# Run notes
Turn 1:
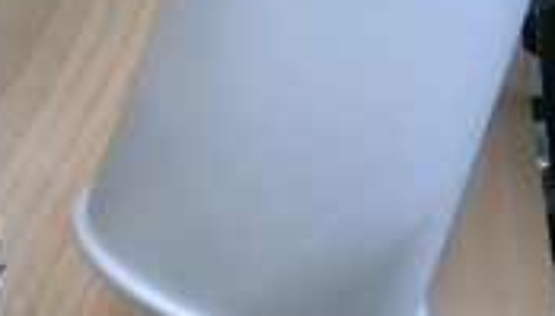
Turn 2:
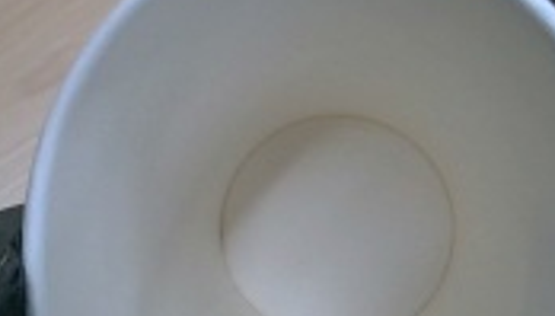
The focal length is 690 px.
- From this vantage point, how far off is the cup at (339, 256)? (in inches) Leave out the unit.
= 5.6
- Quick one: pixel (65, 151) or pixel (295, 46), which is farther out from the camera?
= pixel (295, 46)
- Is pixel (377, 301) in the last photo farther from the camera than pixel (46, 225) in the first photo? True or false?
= false
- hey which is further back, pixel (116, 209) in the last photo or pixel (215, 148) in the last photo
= pixel (215, 148) in the last photo
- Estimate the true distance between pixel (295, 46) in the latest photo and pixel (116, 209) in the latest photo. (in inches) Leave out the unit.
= 1.4
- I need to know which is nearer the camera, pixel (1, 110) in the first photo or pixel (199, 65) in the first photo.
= pixel (199, 65) in the first photo
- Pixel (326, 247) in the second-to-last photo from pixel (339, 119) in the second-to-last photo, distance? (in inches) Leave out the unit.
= 0.8
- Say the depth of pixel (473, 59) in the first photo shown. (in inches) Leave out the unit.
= 4.3
